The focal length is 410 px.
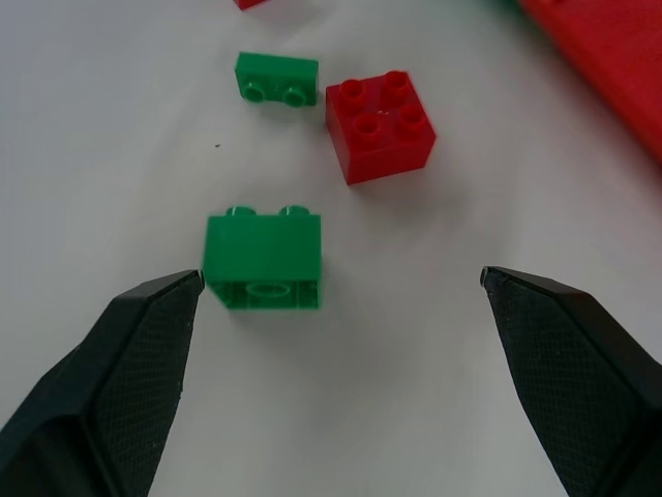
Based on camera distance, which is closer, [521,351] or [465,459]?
[521,351]

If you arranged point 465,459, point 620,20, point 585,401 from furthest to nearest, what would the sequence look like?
point 620,20
point 465,459
point 585,401

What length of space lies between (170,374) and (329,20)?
18.2 cm

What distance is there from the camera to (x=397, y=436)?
0.416ft

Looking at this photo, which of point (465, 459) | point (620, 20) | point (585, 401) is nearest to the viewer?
point (585, 401)

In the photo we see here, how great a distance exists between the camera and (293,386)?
13.3 cm

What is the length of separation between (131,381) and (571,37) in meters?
0.19

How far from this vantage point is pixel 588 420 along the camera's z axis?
6.6 cm

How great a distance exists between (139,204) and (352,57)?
0.12 m

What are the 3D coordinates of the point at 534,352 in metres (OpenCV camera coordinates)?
(0.041, 0.021, 0.081)

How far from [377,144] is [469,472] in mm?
108

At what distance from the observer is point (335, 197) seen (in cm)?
16.3

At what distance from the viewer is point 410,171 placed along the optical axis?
6.52 inches

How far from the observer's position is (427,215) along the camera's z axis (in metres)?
0.16

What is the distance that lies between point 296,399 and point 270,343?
0.02m

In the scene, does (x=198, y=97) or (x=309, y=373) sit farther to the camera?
(x=198, y=97)

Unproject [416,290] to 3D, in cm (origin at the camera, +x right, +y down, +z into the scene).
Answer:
(3.2, 1.5, 14.5)

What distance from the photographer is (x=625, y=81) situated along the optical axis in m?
0.15

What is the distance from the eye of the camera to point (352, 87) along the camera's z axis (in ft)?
0.49

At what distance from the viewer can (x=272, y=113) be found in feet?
0.59

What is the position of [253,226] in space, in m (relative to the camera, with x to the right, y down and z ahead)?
(-0.021, -0.006, 0.118)

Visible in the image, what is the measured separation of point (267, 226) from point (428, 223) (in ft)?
0.22
